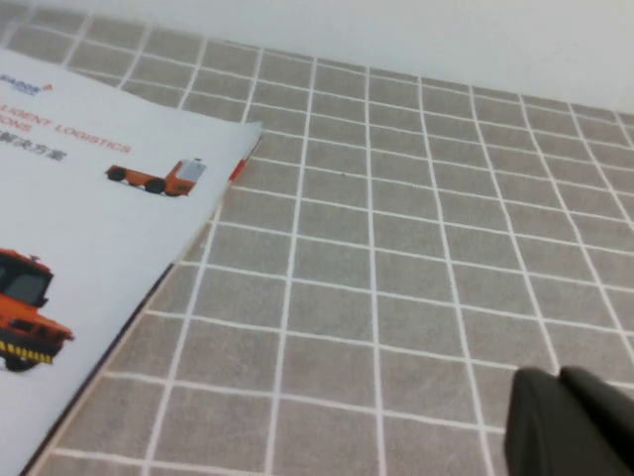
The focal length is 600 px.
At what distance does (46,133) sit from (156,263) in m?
0.141

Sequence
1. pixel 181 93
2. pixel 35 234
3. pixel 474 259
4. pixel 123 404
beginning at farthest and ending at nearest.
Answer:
pixel 181 93, pixel 474 259, pixel 35 234, pixel 123 404

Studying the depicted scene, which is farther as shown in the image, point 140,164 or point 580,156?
point 580,156

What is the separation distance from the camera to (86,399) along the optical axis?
0.863 feet

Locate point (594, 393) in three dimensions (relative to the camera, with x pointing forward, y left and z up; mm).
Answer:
(102, -47, -24)

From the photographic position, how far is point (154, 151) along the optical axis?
1.334 feet

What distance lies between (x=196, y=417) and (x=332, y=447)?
0.061 meters

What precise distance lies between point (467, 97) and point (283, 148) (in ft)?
0.717

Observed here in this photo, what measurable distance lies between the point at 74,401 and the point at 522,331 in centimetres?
23.7

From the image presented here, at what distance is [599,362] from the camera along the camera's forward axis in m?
0.337

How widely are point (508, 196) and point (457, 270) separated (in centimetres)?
10.8

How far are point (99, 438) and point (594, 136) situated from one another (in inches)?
19.48

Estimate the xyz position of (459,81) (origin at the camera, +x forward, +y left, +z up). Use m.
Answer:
(0.586, -0.140, 0.165)

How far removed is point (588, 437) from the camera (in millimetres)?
88

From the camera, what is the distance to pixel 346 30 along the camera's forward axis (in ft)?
1.816

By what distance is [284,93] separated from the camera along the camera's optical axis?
0.508 meters

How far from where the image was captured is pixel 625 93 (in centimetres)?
59.0

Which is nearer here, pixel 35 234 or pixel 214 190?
pixel 35 234

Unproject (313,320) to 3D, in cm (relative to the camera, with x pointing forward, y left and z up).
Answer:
(32.0, 0.1, -3.7)

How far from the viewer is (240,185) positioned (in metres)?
0.399

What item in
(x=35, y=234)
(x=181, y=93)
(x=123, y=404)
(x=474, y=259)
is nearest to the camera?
(x=123, y=404)

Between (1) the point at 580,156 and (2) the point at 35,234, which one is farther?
(1) the point at 580,156

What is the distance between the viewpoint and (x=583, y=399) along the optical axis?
0.328ft
